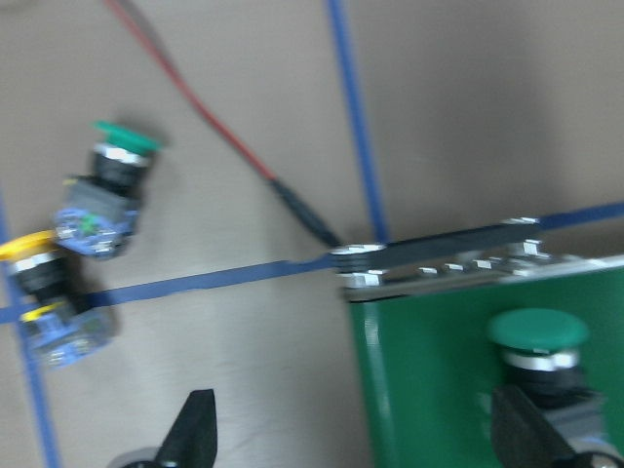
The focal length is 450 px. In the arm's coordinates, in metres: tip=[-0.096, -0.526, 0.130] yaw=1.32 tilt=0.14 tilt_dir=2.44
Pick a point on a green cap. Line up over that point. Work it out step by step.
Green cap: at (549, 331)
Going straight down, the gripper lands at: (322, 326)
Offset right in the image: about 0.107 m
Offset up in the image: about 0.008 m
Image right, in the arm's axes = (cos(yaw), sin(yaw)) = (cos(1.32), sin(1.32)) = (0.248, 0.969)
Image up, in the arm's axes = (-sin(yaw), cos(yaw)) = (-0.969, 0.248)
Move = offset right * image right + offset up * image up = 0.107 * (0.248, 0.969) + 0.008 * (-0.969, 0.248) = (0.019, 0.106) m
Goal = tip + move = (-0.096, -0.526) + (0.019, 0.106) = (-0.077, -0.420) m
Distance to move = sqrt(0.019^2 + 0.106^2) = 0.108 m
Lined up before the move (within 0.02 m)? 0.108 >= 0.02, so no
